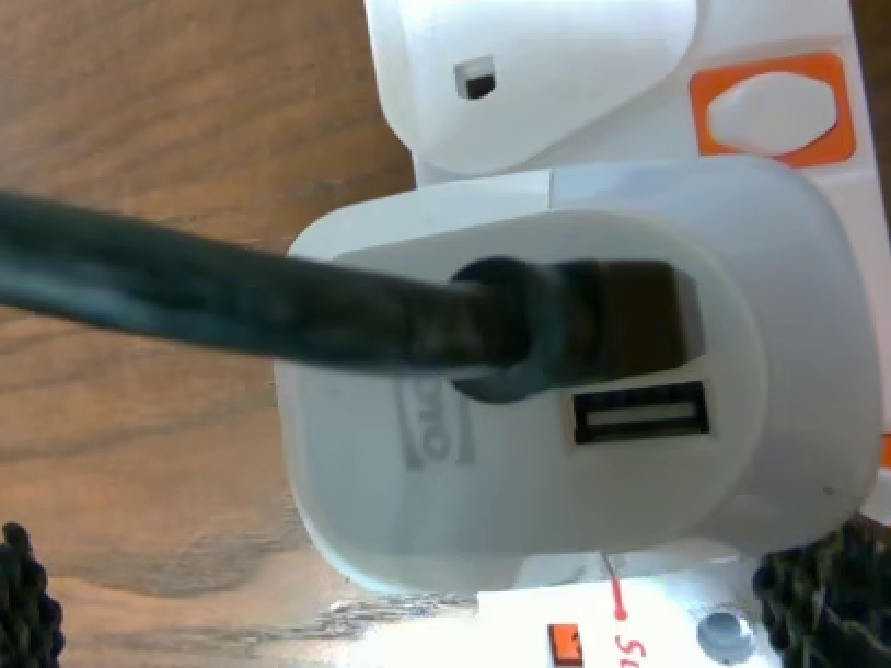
how much do i slide the jaws over and up or down so they're lined up on the white adapter @ (679, 467)
In inches, please. Use signs: + is right and down.
1.2, -1.1
